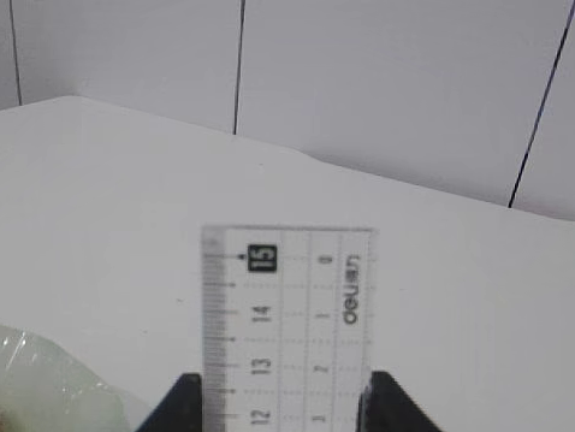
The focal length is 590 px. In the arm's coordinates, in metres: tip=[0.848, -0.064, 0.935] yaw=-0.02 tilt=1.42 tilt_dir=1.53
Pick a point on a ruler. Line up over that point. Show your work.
Ruler: pixel (288, 291)
Going straight down, the gripper lands at: (281, 389)
Gap right in the image ~ -0.001 m
Gap up in the image ~ 0.006 m
Image right, in the arm's axes = (cos(yaw), sin(yaw)) = (cos(-0.02), sin(-0.02)) = (1.000, -0.020)
Image up, in the arm's axes = (-sin(yaw), cos(yaw)) = (0.020, 1.000)
Move = gap right * image right + gap up * image up = -0.001 * (1.000, -0.020) + 0.006 * (0.020, 1.000) = (-0.001, 0.006) m
Target = tip + move = (0.848, -0.064) + (-0.001, 0.006) = (0.847, -0.058) m
Distance to move = sqrt((-0.001)**2 + 0.006**2) = 0.006 m
Lined up already (within 0.02 m)? 0.006 < 0.02, so yes
